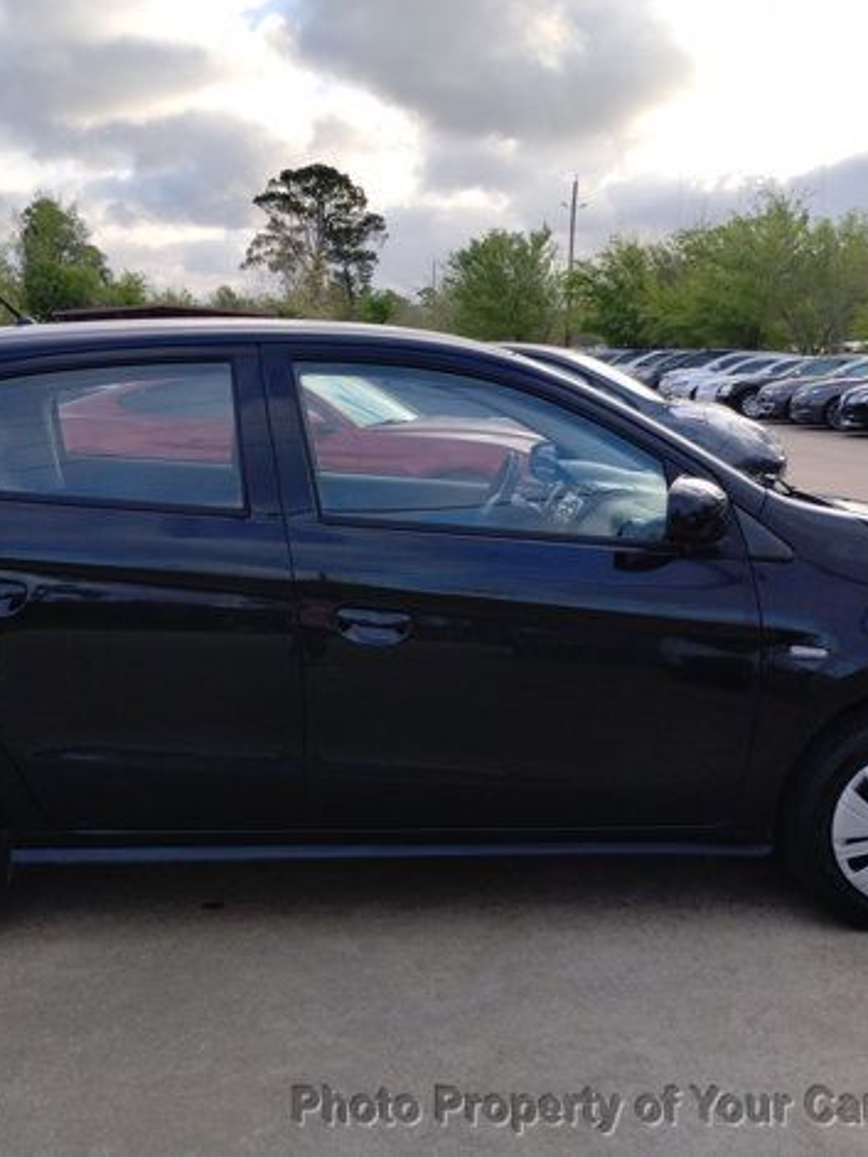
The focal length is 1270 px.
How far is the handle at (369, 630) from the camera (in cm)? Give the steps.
Edges: (337, 624), (410, 633)
True size ≈ 16.5 cm
Size in the image = sqrt((410 - 337)^2 + (633 - 624)^2) = 74 px
Depth = focal length * true size / size in the image = 1270 * 16.5 / 74 = 283.2 cm
